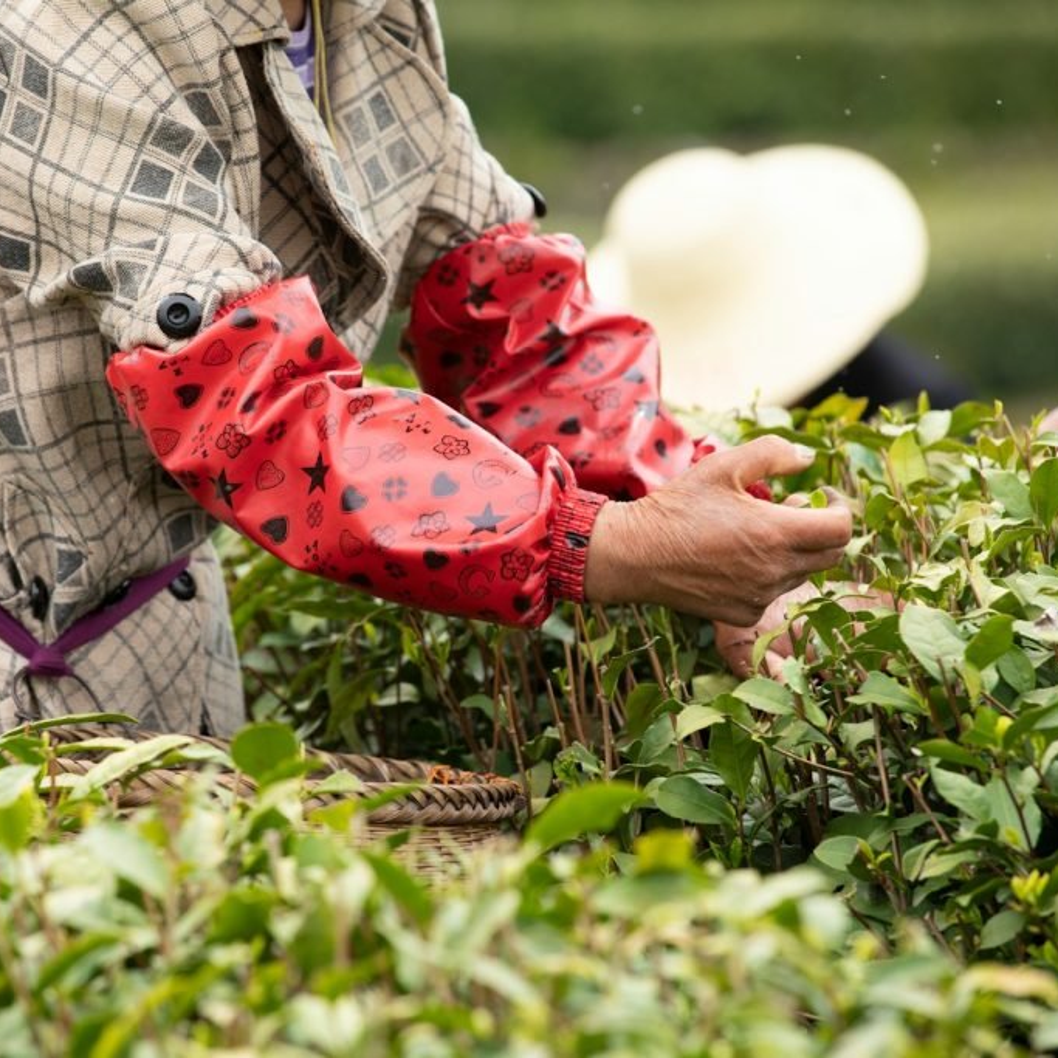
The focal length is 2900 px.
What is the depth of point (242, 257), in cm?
173.6
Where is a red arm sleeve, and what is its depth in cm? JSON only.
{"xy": [355, 465], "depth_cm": 169.8}
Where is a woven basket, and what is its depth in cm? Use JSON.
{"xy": [417, 809], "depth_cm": 165.4}
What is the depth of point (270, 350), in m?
1.70
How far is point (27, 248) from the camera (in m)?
1.81
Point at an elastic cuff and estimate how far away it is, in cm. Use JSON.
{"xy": [572, 542], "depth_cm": 170.1}
